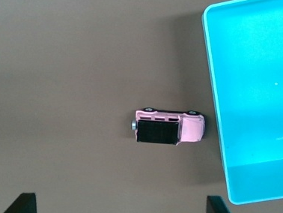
Input: How much distance separates the camera from the jeep at (167, 129) (m)?
Output: 0.50
Input: Is the jeep at (167, 129) on the gripper's right or left side?
Output: right
